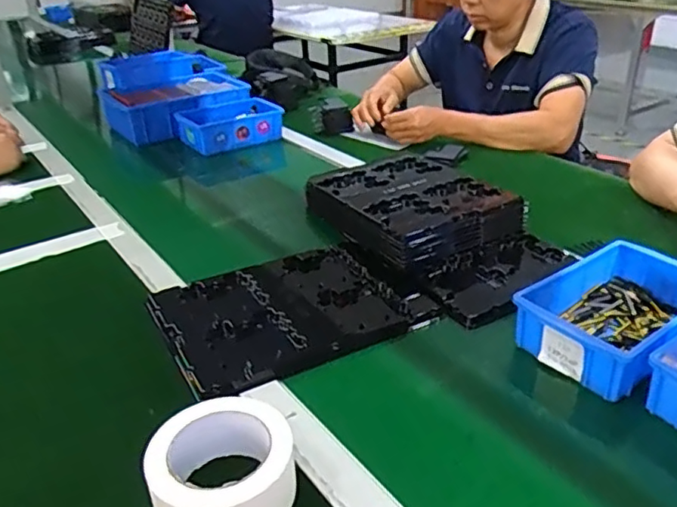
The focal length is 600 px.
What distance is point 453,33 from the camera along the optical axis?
1374 millimetres

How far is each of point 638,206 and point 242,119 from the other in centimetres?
69.3

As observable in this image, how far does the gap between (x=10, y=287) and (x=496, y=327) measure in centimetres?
59.3

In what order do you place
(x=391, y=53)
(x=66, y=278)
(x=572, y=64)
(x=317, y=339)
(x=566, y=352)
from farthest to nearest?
(x=391, y=53), (x=572, y=64), (x=66, y=278), (x=317, y=339), (x=566, y=352)

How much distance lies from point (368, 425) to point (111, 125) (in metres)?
0.87

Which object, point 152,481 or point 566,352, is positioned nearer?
point 152,481

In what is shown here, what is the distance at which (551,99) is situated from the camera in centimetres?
113.9

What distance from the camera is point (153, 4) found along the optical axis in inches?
48.60

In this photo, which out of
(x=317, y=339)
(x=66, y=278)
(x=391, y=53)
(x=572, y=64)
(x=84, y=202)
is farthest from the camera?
(x=391, y=53)

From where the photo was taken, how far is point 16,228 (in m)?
0.93

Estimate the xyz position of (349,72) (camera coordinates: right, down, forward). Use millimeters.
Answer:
(39, -629, 2080)

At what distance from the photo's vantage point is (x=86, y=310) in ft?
2.33

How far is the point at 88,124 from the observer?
218.6 centimetres

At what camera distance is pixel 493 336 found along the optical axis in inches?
26.01

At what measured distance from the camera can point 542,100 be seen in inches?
45.14

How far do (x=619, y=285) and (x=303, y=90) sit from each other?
842 millimetres

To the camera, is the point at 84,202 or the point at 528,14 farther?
the point at 528,14

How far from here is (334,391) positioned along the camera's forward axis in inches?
23.20

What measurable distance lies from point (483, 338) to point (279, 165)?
2.125ft

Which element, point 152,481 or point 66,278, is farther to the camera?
point 66,278

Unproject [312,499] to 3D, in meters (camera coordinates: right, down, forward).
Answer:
(-0.024, 0.232, 0.568)

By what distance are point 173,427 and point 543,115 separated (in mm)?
918

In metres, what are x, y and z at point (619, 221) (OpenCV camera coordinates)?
(0.416, -0.047, 0.874)
